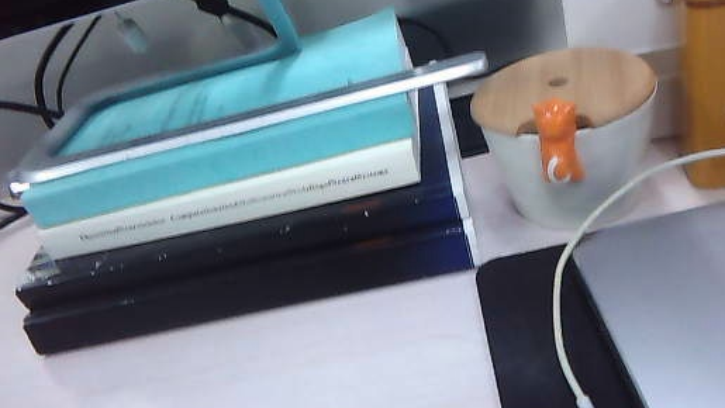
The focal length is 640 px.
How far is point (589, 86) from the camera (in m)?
0.366
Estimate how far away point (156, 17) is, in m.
0.555
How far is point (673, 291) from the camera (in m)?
0.297
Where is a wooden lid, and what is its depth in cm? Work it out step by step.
Location: (607, 82)
Edge pixels: (473, 99), (655, 79)
Apparent size = sqrt((655 - 473)**2 + (99 - 79)**2) = 183 px
Physical size ~ 10.3 cm
Depth = focal length * physical size / apparent size = 640 * 10.3 / 183 = 36.0 cm
